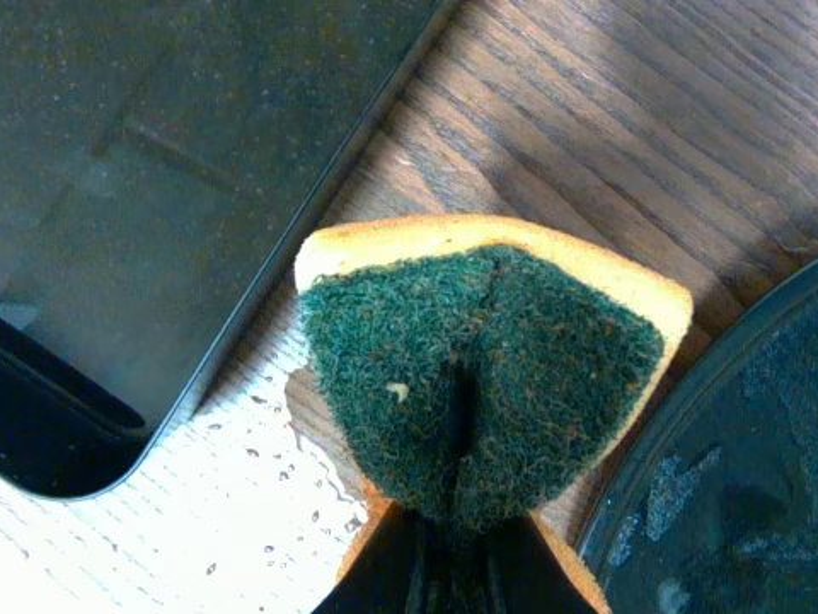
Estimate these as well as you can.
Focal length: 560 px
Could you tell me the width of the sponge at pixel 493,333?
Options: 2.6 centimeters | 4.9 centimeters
4.9 centimeters

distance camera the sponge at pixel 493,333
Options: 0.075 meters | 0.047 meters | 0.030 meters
0.075 meters

